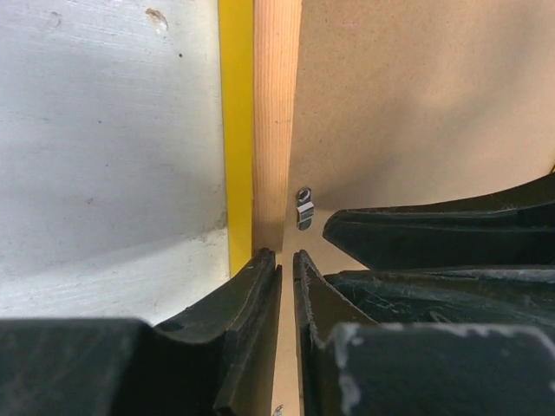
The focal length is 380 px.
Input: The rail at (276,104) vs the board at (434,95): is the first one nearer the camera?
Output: yep
